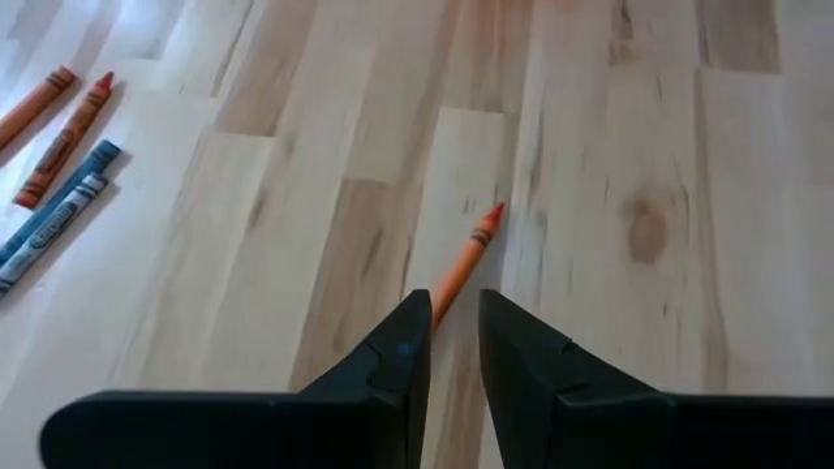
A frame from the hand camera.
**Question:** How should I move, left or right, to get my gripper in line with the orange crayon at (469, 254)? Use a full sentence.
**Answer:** The lateral correction needed for the orange crayon at (469, 254) is to the right.

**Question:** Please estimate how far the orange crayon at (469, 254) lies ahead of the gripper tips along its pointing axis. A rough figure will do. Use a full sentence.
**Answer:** Along where the gripper points, the separation between its tips and the orange crayon at (469, 254) is 9 centimetres.

